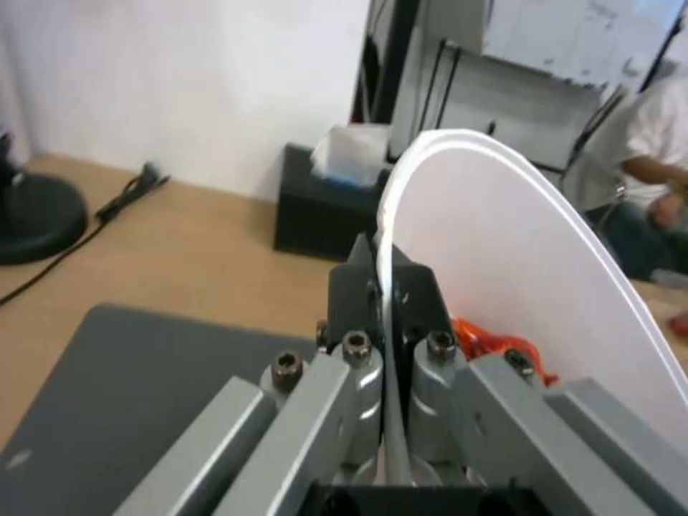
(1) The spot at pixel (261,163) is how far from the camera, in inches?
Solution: It's 25.2 inches away.
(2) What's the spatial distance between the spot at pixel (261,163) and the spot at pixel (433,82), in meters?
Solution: Roughly 2.235 meters.
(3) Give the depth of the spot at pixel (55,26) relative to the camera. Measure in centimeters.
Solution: I'd estimate 52.6 centimeters.
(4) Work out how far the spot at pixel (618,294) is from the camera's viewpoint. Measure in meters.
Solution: Its depth is about 0.204 meters.
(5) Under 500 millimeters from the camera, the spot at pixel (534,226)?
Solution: Yes
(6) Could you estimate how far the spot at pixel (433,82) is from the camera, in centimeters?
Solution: That's 254.7 centimeters.
